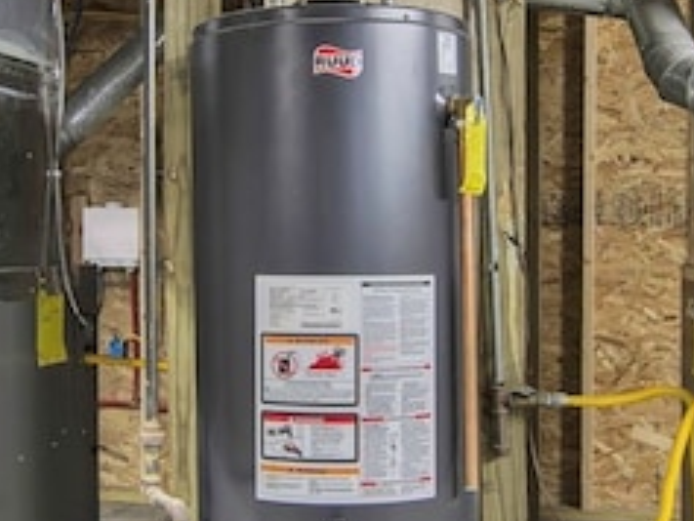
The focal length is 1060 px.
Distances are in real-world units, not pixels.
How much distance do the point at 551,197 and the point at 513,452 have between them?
2134 millimetres

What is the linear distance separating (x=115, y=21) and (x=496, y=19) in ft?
8.48

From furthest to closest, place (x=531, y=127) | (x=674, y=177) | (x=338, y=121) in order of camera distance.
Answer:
(x=674, y=177), (x=531, y=127), (x=338, y=121)

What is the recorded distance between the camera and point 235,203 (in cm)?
202

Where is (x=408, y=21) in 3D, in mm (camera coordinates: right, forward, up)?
(114, 1973, 446)

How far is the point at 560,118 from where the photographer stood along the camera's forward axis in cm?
448

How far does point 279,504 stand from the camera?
200cm

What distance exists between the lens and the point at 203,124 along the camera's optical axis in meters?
2.11

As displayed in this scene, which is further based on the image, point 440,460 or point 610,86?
point 610,86

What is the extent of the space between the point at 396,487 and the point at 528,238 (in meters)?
1.05

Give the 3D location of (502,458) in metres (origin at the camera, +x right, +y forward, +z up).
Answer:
(0.36, 2.50, -0.47)

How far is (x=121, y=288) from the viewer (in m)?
4.60

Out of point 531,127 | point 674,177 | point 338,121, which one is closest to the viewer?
point 338,121

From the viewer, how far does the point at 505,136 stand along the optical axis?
2.52m

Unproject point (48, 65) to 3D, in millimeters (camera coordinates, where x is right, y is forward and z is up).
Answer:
(-778, 2722, 507)

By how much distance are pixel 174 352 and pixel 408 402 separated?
30.6 inches

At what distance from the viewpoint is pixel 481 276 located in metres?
2.31

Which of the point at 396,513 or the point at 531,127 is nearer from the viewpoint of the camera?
the point at 396,513

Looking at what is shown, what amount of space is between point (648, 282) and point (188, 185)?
2.44 meters

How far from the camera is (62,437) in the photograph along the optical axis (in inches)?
111

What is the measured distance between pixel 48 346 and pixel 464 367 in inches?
47.0

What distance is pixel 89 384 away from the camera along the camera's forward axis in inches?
118

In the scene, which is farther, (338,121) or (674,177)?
(674,177)
